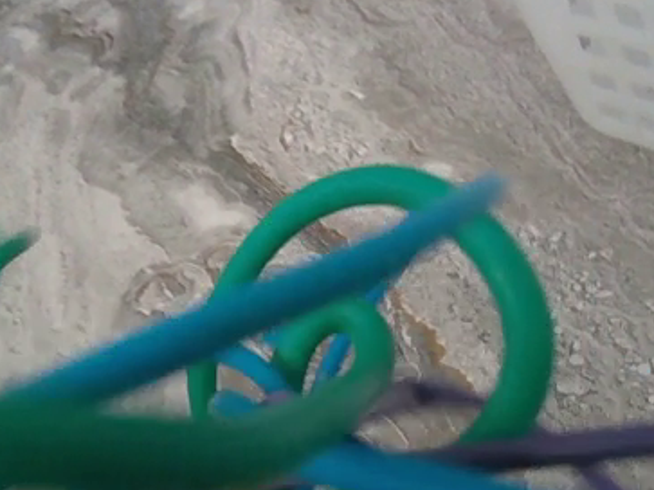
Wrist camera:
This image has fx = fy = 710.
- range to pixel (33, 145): 0.320 metres
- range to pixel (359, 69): 0.272 metres
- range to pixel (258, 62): 0.297 metres
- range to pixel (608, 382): 0.171 metres
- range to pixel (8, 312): 0.256 metres
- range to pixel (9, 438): 0.042 metres
